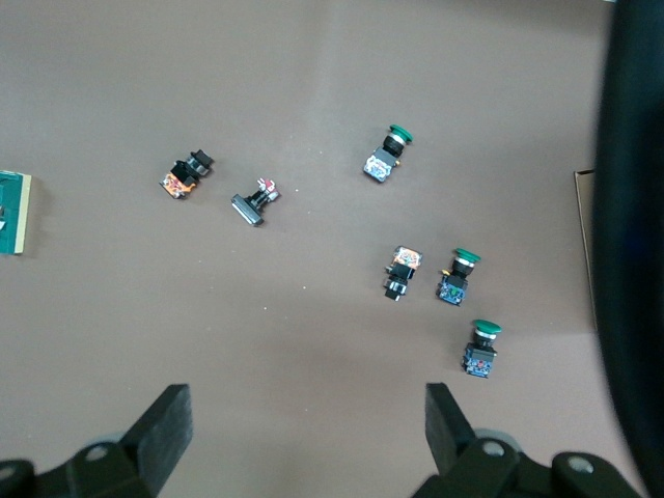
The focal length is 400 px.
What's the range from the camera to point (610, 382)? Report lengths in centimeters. ~35.9 cm.
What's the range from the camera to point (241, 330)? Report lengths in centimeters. ~61.1 cm.
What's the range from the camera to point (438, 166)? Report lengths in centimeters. ~58.7 cm.
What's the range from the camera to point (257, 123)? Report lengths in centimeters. ~59.0 cm.
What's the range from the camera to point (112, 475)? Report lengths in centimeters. ~9.7 cm.
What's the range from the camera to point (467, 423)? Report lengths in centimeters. ~12.0 cm.
